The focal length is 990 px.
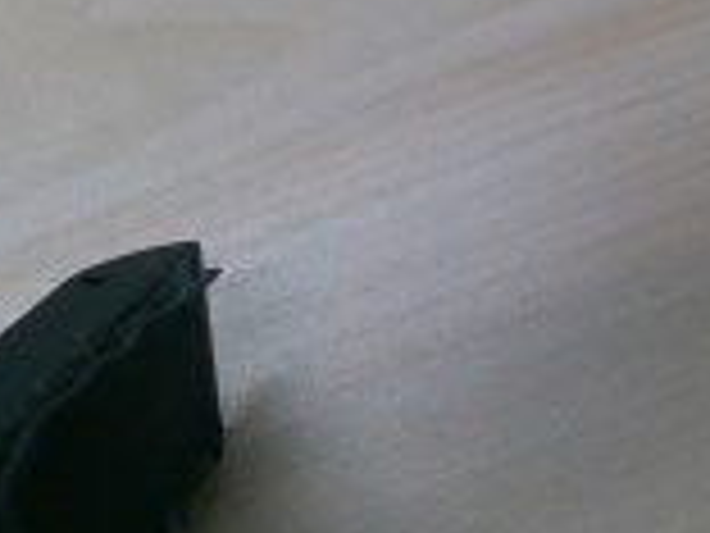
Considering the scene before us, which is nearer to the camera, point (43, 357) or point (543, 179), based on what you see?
point (43, 357)

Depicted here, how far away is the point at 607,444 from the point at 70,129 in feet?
0.261

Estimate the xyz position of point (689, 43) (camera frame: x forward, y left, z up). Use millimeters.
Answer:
(128, -45, 30)

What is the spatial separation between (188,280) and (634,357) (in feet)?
0.166

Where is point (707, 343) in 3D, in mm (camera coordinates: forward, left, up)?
(109, -41, -9)

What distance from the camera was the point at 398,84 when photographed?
13.2cm

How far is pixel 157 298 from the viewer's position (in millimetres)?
86

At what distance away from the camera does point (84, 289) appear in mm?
87

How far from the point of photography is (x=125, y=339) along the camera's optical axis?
8.0 cm

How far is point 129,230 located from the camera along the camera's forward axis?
0.127 meters

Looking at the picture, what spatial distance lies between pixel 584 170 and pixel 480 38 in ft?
0.082

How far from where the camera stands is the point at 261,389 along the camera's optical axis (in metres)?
0.115

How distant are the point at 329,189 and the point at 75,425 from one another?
59 mm

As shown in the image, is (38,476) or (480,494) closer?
(38,476)

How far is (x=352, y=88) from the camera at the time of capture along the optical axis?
13.2 cm

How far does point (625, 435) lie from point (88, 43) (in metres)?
0.089

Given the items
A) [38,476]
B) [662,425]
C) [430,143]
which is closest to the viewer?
[38,476]

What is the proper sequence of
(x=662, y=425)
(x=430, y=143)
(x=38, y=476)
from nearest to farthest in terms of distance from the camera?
(x=38, y=476), (x=662, y=425), (x=430, y=143)

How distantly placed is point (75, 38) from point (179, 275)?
0.065 metres

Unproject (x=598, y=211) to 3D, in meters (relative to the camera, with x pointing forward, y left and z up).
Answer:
(0.119, -0.030, 0.007)

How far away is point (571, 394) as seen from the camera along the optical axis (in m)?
0.109

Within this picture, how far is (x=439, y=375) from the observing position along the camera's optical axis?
0.113m
